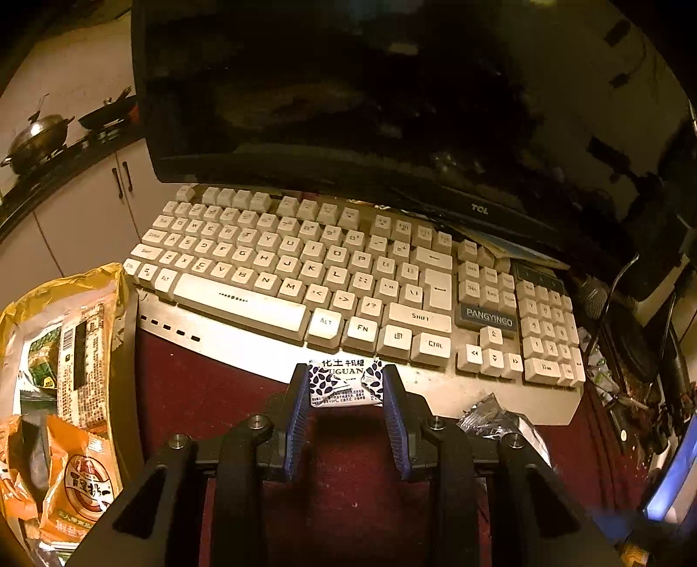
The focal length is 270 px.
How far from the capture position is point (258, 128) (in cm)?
19.1

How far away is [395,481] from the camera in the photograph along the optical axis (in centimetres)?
12.8

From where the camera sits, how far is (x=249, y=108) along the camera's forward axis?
0.176m

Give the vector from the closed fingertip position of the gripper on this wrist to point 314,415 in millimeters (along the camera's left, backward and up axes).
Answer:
(19, -22, -35)

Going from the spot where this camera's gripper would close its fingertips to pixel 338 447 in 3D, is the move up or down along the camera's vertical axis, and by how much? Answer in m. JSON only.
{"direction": "down", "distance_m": 0.051}

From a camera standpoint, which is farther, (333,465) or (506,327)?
(506,327)

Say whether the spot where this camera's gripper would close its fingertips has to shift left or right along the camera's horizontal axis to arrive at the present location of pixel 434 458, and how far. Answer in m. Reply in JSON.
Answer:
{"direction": "right", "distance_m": 0.026}

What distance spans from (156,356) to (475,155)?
296 mm

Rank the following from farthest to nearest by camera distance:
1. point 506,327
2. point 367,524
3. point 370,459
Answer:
1. point 506,327
2. point 370,459
3. point 367,524

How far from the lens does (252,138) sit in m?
0.199

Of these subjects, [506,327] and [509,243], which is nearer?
[506,327]

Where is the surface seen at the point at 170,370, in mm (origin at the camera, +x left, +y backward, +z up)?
(123, -155, -50)

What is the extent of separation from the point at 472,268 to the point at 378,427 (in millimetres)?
144

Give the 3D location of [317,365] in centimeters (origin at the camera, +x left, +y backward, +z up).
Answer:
(1.2, -11.4, -2.9)

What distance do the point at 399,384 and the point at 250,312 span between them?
0.110m

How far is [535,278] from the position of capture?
21.5 centimetres

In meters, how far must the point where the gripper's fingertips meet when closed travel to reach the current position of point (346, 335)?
0.041

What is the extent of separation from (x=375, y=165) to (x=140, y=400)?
25.9cm

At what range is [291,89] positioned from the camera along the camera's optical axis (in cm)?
16.1

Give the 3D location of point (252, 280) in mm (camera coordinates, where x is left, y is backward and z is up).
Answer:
(67, -184, 15)

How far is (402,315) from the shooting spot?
0.177 m

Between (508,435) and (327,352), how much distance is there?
128 mm

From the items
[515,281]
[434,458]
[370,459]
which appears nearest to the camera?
[434,458]

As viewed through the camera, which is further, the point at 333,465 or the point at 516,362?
the point at 516,362

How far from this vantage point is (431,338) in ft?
0.553

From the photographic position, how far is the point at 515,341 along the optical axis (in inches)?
7.43

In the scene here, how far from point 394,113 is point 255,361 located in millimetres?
209
